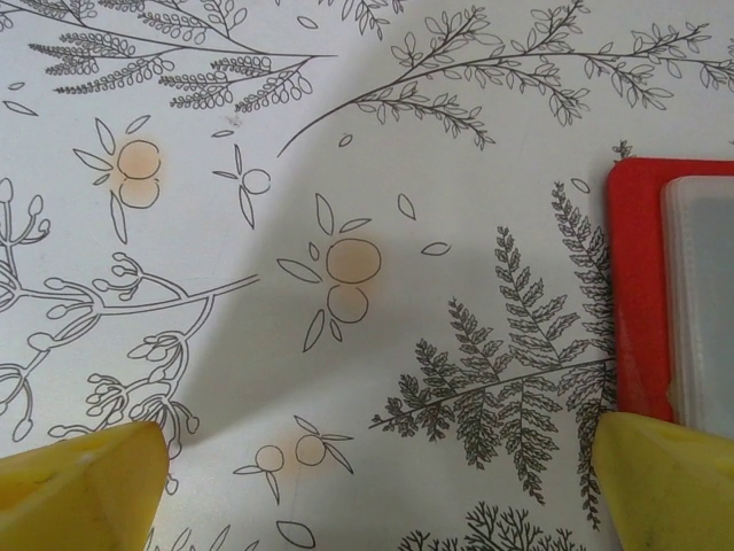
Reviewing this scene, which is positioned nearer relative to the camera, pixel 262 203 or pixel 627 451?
pixel 627 451

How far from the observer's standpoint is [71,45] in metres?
0.113

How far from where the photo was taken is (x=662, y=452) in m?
0.073

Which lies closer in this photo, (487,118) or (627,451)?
(627,451)

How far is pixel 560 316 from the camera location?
0.103 meters

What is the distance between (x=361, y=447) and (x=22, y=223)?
0.096m

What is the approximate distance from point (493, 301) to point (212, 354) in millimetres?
66

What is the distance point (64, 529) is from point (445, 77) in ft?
0.387

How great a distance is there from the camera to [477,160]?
109 mm

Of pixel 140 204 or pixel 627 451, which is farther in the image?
pixel 140 204

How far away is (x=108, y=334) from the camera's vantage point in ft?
0.334

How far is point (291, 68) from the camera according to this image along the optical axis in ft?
0.368

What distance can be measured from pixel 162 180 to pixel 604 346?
112 mm

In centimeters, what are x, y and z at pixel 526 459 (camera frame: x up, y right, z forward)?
(-4.1, 3.5, 9.9)

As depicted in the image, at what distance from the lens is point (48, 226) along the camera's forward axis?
10.6 centimetres

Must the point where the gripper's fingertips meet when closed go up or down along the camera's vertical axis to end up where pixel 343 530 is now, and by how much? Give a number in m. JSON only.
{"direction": "down", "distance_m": 0.021}

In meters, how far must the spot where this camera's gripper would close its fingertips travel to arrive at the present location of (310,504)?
0.022

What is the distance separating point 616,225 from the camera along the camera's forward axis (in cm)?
10.3

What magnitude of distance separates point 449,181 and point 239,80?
0.058m

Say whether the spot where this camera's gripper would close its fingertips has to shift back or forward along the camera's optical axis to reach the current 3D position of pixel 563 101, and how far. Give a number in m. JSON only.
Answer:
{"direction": "forward", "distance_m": 0.018}

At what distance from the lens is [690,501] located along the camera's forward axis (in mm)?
67

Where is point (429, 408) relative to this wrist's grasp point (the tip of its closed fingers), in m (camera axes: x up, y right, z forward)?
(0.005, 0.011, 0.006)

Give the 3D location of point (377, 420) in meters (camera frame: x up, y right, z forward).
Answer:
(-0.032, 0.002, 0.100)

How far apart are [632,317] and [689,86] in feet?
0.205

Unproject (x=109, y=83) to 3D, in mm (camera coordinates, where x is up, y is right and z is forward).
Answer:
(48, -66, 111)
